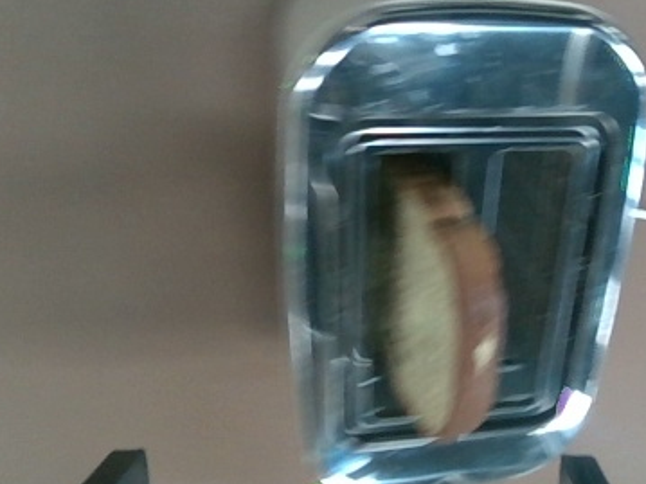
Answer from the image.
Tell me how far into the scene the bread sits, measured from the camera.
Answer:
26.7 centimetres
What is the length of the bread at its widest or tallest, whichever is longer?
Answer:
10.7 centimetres
